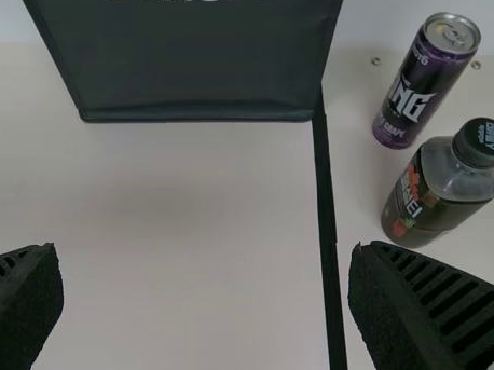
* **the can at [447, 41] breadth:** 54 mm
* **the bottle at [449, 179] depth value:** 355 mm
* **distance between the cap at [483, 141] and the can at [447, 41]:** 125 mm
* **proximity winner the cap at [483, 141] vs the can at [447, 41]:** the cap
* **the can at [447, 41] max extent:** 154 mm
